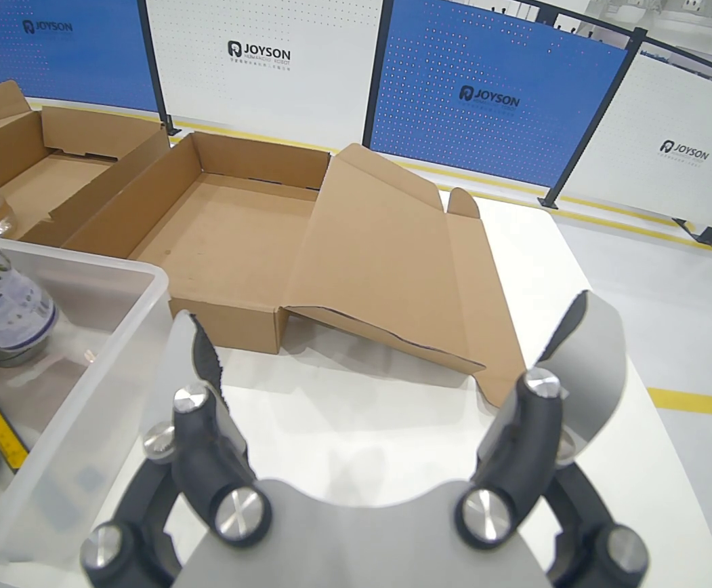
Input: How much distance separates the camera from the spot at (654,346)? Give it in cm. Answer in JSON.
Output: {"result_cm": 149.5}
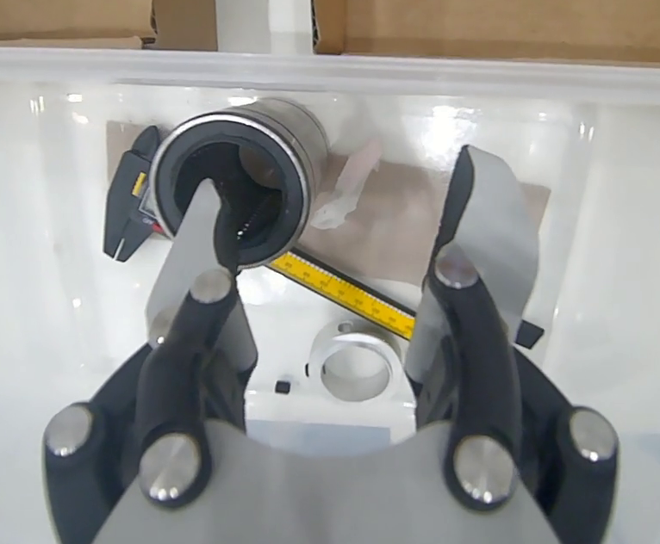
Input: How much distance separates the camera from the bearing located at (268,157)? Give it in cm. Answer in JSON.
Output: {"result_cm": 11.8}
